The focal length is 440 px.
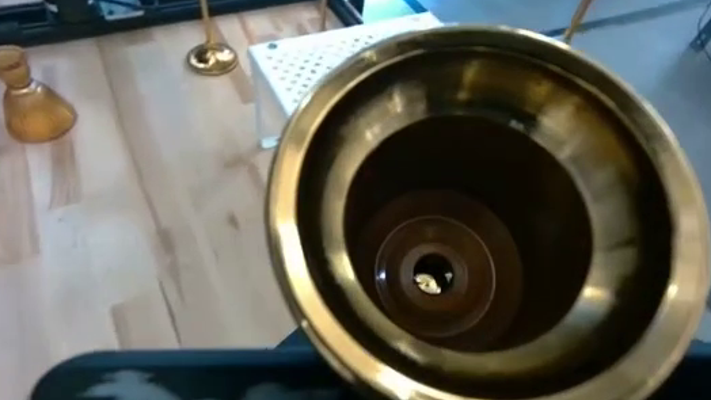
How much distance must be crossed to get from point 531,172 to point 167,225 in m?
0.43

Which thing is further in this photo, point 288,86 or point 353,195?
point 288,86

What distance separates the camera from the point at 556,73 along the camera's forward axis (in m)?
0.08

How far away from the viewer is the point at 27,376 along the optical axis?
0.36 m

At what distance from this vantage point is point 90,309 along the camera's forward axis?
15.79 inches

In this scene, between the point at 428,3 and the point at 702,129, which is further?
the point at 428,3

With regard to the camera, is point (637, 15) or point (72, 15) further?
point (637, 15)

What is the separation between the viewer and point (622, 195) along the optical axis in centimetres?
7.5

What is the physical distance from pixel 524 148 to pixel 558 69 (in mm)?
18

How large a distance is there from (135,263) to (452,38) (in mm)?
428

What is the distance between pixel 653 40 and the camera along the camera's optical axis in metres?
2.39

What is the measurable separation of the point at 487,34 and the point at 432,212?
0.135 ft

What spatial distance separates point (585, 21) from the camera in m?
2.43

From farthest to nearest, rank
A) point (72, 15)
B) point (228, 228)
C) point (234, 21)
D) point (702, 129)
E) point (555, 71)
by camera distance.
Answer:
1. point (702, 129)
2. point (234, 21)
3. point (72, 15)
4. point (228, 228)
5. point (555, 71)

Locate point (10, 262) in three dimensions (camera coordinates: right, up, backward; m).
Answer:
(-0.318, -0.057, -0.418)

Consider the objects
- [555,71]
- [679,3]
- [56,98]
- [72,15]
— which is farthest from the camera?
[679,3]

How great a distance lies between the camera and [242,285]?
1.406 feet

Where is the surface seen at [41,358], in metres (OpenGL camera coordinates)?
(-0.257, -0.130, -0.374)

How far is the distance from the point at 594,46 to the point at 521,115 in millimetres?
2666

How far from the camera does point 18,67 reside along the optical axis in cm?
45.8

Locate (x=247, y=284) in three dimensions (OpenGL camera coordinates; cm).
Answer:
(-10.3, -8.0, -43.0)

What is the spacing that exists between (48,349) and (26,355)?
0.050 ft

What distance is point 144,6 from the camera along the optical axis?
635mm
